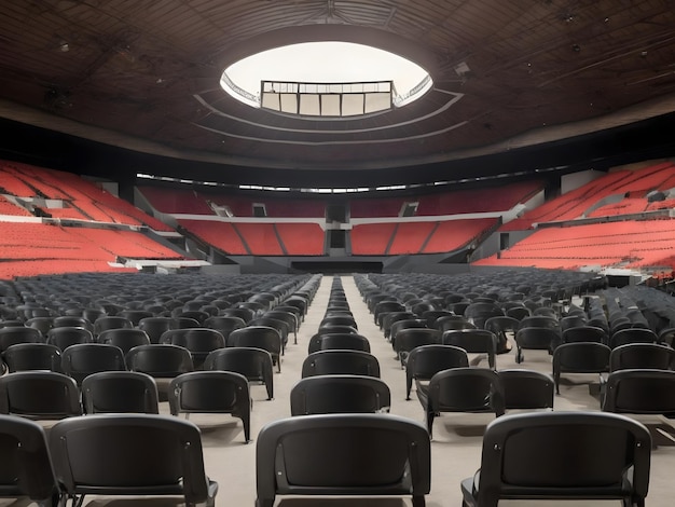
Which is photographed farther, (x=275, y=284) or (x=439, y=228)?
(x=439, y=228)

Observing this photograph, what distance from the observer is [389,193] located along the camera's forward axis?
170 feet

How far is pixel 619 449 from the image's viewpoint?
7.78ft

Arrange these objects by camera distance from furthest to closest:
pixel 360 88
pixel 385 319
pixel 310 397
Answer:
pixel 360 88
pixel 385 319
pixel 310 397

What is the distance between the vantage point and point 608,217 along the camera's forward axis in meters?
31.0

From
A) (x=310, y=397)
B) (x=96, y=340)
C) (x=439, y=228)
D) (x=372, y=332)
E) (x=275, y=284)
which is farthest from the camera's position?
(x=439, y=228)

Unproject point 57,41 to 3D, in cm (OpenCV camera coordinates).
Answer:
(-1008, -763, 1903)

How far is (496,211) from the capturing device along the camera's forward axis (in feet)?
148

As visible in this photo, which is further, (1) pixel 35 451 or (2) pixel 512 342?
(2) pixel 512 342

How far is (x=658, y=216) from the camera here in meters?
27.3

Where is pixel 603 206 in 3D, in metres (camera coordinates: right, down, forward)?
(16.86, -2.97, 33.50)

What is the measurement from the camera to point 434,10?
1759 centimetres

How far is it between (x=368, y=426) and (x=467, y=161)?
41.1m

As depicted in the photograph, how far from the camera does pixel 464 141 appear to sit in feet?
122

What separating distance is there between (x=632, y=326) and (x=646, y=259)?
55.7ft

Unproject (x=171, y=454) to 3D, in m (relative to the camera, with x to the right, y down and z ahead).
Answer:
(-0.75, 0.91, 2.39)

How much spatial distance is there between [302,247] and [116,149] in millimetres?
17693

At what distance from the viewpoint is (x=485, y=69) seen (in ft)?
74.6

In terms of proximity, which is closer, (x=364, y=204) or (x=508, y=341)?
(x=508, y=341)

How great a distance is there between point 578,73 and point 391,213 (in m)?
28.4

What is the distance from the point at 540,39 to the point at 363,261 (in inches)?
1003

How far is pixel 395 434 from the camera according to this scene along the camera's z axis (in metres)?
2.29

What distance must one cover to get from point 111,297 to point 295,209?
39900mm
